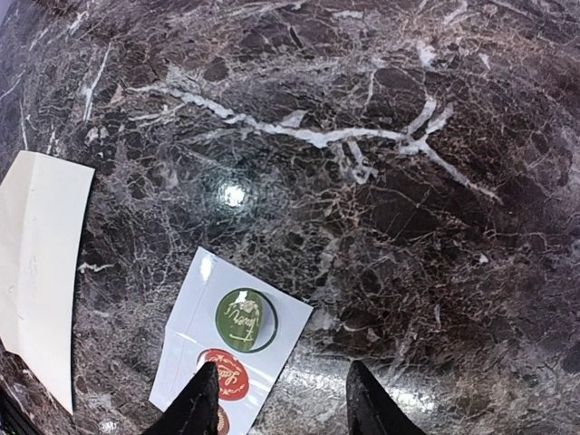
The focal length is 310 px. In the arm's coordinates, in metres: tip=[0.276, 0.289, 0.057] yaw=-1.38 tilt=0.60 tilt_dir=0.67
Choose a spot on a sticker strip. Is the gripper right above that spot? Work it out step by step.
Sticker strip: pixel (249, 389)
Going straight down, the gripper lands at: (313, 336)
Gap right in the image ≈ -0.033 m
Gap up in the image ≈ -0.032 m
Image right, in the arm's axes = (cos(yaw), sin(yaw)) = (cos(-1.38), sin(-1.38)) = (0.190, -0.982)
Image up, in the arm's axes = (-sin(yaw), cos(yaw)) = (0.982, 0.190)
Move = gap right * image right + gap up * image up = -0.033 * (0.190, -0.982) + (-0.032) * (0.982, 0.190) = (-0.038, 0.026) m
Goal = tip + move = (0.276, 0.289) + (-0.038, 0.026) = (0.238, 0.315) m
Distance to move = sqrt((-0.038)^2 + 0.026^2) = 0.046 m
Lined up (within 0.02 m)? 0.046 >= 0.02, so no
